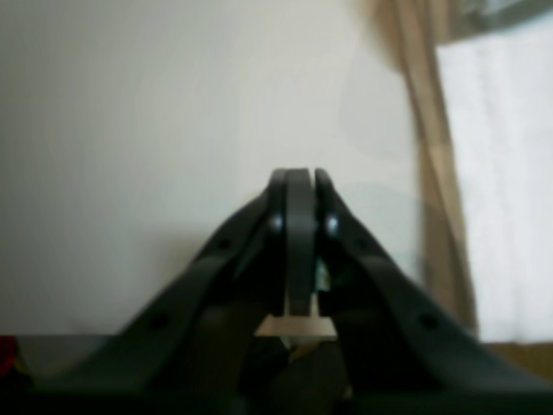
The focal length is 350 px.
Could you estimate how far the surface at <110, 206> is from the camera? 0.242 m
Figure out whether the surface at <222, 199> or the surface at <444, 258> is nearer the camera. the surface at <444, 258>
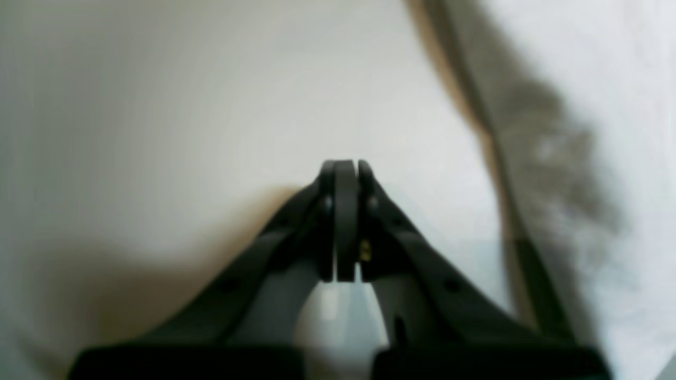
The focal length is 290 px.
Could you estimate how far the surface at <321, 100> is from the camera? 0.169 m
Figure out whether the surface at <170, 31> or the surface at <512, 309> is nearer the camera. the surface at <512, 309>
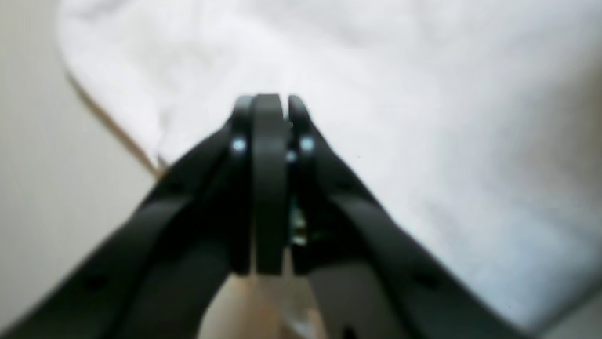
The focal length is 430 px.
Could you estimate how far the surface at <414, 125> is from the camera? 0.165 m
Figure out whether the surface at <101, 292> or the surface at <186, 264> is nearer the camera. the surface at <101, 292>
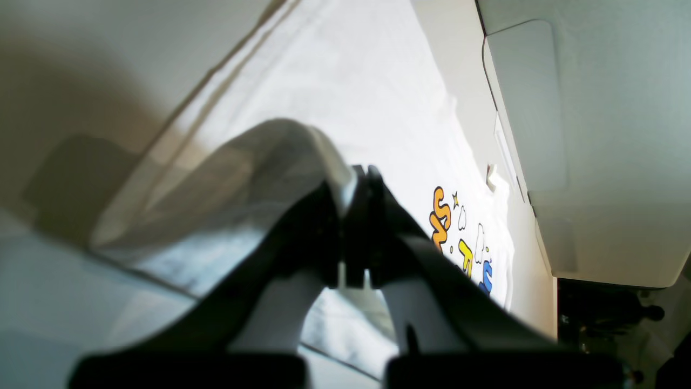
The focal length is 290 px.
Could you estimate how far the surface at <168, 129> is from the camera? 0.132 m
Figure out whether the surface at <277, 85> or the surface at <95, 163> is nearer the camera. the surface at <95, 163>
